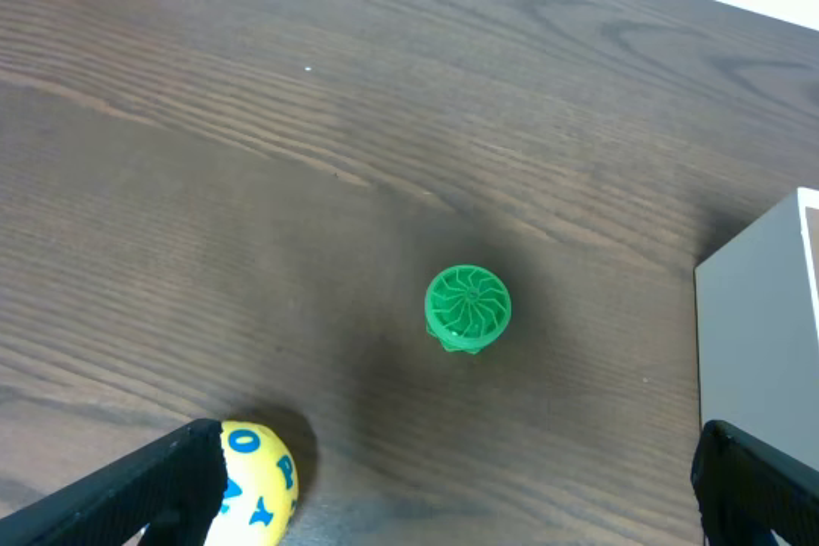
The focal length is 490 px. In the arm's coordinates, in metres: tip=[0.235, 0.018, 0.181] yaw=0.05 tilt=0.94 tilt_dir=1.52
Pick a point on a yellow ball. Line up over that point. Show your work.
Yellow ball: pixel (252, 520)
Where the gripper would land: (398, 499)
Gap right in the picture: about -0.063 m
Gap up in the picture: about -0.013 m
Picture right, in the arm's axes = (cos(yaw), sin(yaw)) = (cos(0.05), sin(0.05)) = (0.999, 0.050)
Picture up, in the arm's axes = (-sin(yaw), cos(yaw)) = (-0.050, 0.999)
Move = gap right * picture right + gap up * picture up = -0.063 * (0.999, 0.050) + (-0.013) * (-0.050, 0.999) = (-0.062, -0.016) m
Goal = tip + move = (0.235, 0.018) + (-0.062, -0.016) = (0.173, 0.002) m
Length of the move = sqrt((-0.062)^2 + (-0.016)^2) = 0.064 m
Already lined up (within 0.02 m)? 0.064 >= 0.02, so no
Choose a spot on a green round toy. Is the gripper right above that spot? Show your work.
Green round toy: pixel (467, 296)
Where the gripper would land: (398, 499)
Gap right in the picture: about 0.034 m
Gap up in the picture: about 0.110 m
Picture right, in the arm's axes = (cos(yaw), sin(yaw)) = (cos(0.05), sin(0.05)) = (0.999, 0.050)
Picture up, in the arm's axes = (-sin(yaw), cos(yaw)) = (-0.050, 0.999)
Move = gap right * picture right + gap up * picture up = 0.034 * (0.999, 0.050) + 0.110 * (-0.050, 0.999) = (0.028, 0.112) m
Goal = tip + move = (0.235, 0.018) + (0.028, 0.112) = (0.263, 0.130) m
Length of the move = sqrt(0.028^2 + 0.112^2) = 0.115 m
Lined up (within 0.02 m)? 0.115 >= 0.02, so no
